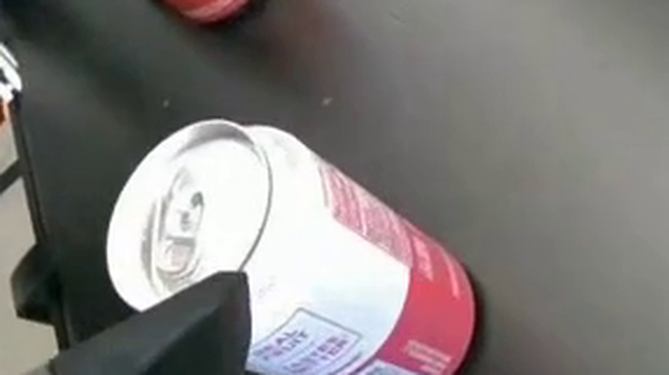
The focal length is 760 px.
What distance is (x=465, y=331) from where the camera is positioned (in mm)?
264

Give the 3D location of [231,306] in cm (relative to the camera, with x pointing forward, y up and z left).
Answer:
(9.7, -1.5, 1.3)

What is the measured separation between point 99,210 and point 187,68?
93 mm

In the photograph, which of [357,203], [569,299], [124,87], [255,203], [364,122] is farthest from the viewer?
[124,87]

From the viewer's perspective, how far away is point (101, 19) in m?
0.512

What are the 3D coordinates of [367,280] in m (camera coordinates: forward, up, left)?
(0.214, -0.026, -0.010)

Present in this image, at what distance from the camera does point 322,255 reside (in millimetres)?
199

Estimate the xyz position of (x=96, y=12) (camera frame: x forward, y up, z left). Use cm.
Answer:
(52.0, 11.8, 15.8)

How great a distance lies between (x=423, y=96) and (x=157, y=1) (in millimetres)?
226

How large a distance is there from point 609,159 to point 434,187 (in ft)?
0.239

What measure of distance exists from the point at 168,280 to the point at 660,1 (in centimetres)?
21.6

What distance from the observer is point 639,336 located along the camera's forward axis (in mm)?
242

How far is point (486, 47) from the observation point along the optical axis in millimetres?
325

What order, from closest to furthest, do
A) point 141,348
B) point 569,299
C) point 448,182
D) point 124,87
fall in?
point 141,348 < point 569,299 < point 448,182 < point 124,87

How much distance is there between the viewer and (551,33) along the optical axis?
0.309 meters

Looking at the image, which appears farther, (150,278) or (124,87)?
(124,87)

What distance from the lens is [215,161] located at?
0.684 feet

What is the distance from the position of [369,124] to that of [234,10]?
12.6cm

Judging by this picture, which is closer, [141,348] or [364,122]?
[141,348]

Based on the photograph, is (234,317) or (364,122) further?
(364,122)

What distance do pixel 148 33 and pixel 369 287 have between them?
1.029 feet

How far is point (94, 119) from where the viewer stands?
470 mm

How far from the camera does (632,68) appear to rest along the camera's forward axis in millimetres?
281
